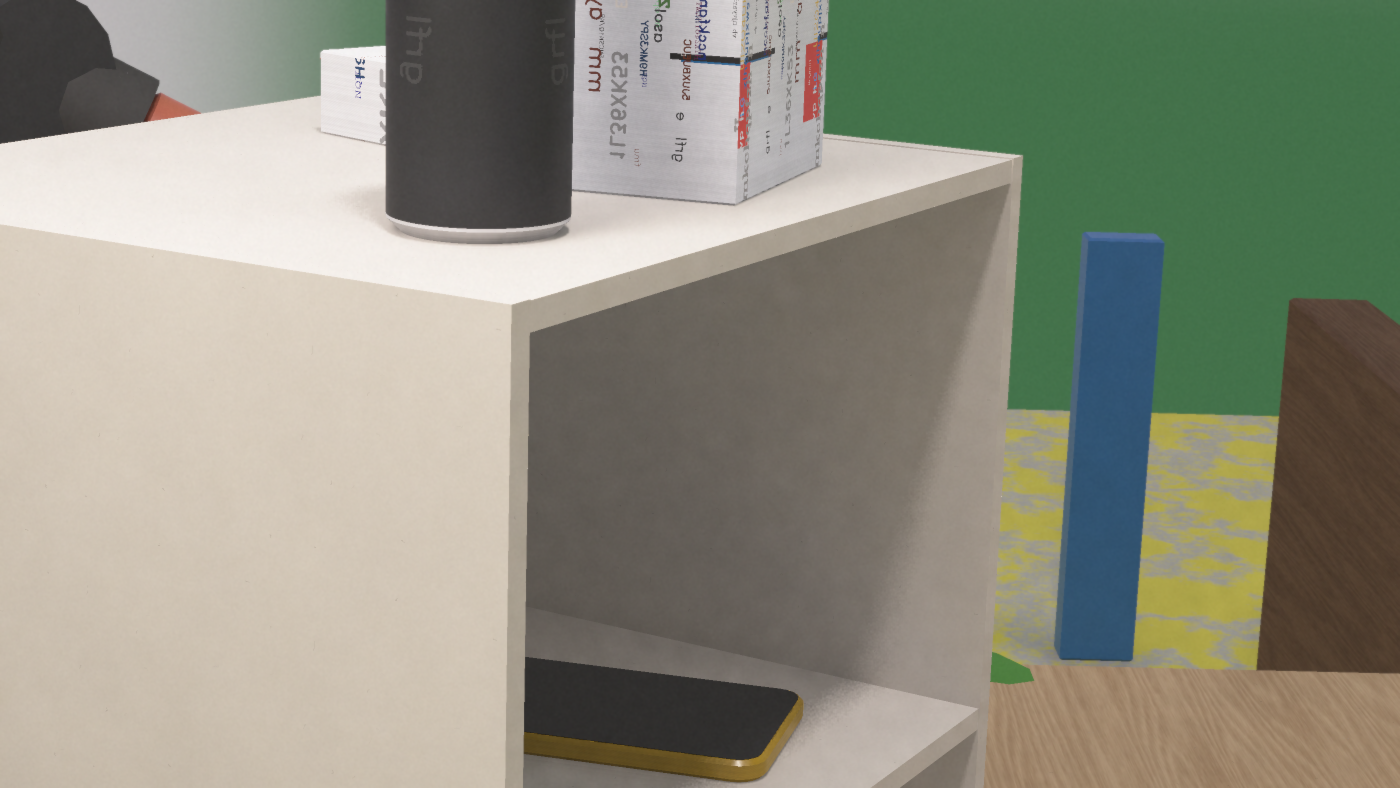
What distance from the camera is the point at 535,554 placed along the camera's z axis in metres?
1.030

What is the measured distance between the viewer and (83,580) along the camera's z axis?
71.9 centimetres

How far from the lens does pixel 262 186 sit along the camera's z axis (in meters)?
0.786

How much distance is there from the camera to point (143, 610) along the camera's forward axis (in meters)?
0.710

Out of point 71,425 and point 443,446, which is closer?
point 443,446

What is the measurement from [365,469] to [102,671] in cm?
12.1

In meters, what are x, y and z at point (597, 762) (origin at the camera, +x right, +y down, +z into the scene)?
(-0.036, 0.128, 0.876)

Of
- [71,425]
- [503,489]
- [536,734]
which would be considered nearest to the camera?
[503,489]

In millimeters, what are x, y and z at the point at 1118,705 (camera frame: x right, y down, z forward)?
(257, 191, 1549)

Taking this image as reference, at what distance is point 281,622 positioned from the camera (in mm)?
684

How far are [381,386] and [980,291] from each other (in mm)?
316

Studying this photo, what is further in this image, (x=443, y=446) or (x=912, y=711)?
(x=912, y=711)

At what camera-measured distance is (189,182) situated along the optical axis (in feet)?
2.590

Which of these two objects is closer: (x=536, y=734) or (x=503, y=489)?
(x=503, y=489)

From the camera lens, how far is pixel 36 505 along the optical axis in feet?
2.372

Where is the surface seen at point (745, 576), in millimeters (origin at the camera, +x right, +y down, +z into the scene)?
(18, 71, 981)

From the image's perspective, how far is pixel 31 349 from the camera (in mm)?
712

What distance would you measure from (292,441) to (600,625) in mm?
363

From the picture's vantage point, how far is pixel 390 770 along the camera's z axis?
2.215 ft

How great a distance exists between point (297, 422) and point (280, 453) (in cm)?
1.1

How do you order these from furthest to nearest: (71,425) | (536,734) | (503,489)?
(536,734), (71,425), (503,489)

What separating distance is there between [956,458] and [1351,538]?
1.920 meters

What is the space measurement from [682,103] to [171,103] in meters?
0.472
